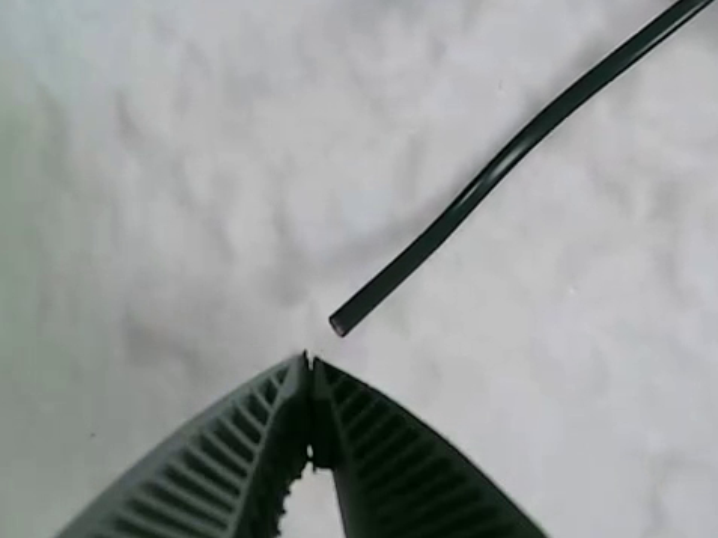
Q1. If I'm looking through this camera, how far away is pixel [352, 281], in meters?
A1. 0.153 meters

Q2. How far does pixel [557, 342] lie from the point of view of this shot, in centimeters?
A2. 14.9 centimeters

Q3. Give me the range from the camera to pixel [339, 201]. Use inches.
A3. 6.0 inches

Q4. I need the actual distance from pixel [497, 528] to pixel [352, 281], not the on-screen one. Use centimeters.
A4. 7.4 centimeters

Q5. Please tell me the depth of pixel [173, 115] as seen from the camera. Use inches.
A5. 6.1 inches

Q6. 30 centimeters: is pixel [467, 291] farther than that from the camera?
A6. No

